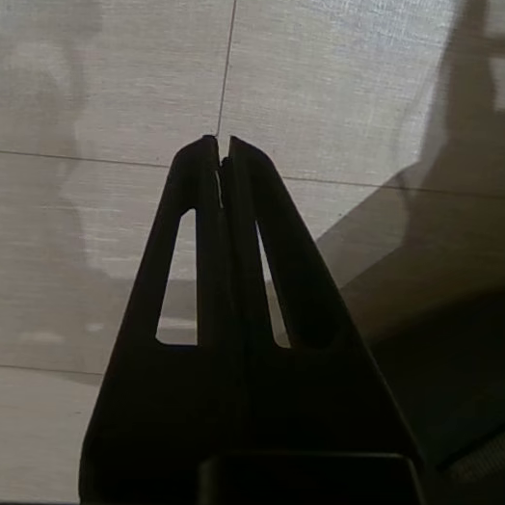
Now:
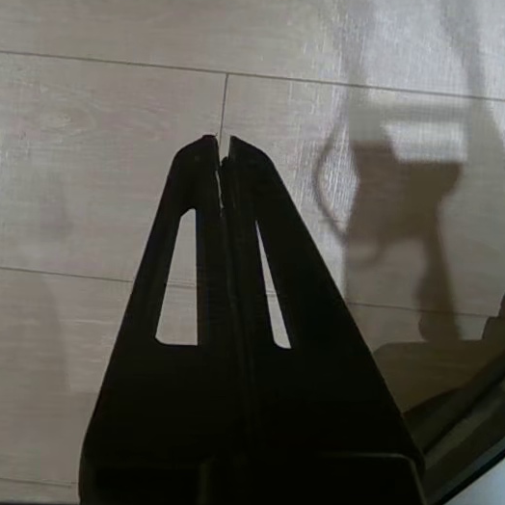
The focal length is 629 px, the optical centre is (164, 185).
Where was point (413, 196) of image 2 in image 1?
[495, 56]
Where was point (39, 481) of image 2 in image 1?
[27, 366]
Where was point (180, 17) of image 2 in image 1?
out of view
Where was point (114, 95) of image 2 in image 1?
out of view
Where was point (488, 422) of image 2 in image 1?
out of view
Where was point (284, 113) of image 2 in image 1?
out of view
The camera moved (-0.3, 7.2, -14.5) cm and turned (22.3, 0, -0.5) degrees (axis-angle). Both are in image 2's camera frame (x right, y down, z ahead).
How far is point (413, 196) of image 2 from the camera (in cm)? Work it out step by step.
Match in image 1: (495, 56)
Lens distortion: small
Without the rotation = (495, 56) rotated by (-22.3, 0, 0.5) degrees = (494, 307)
Shift in y = 307 − 196 = 111 px
Pixels from centre = 307 − 185 = 122 px
Depth = (focal length × move down − pixels from centre × move ahead) ÷ shift = (629 × 7.2 − 122 × (-14.5)) ÷ 111 = (4528.8 − (-1769)) ÷ 111 = 6297.8 ÷ 111 = 56.7 cm
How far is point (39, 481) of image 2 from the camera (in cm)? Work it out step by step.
Match in image 1: (27, 366)
Lens distortion: small
Without the rotation = (27, 366) rotated by (-22.3, 0, 0.5) degrees = (-7, 681)
Shift in y = 681 − 481 = 200 px
Pixels from centre = 681 − 185 = 496 px
Depth = (focal length × move down − pixels from centre × move ahead) ÷ shift = (629 × 7.2 − 496 × (-14.5)) ÷ 200 = (4528.8 − (-7192)) ÷ 200 = 11720.8 ÷ 200 = 58.6 cm
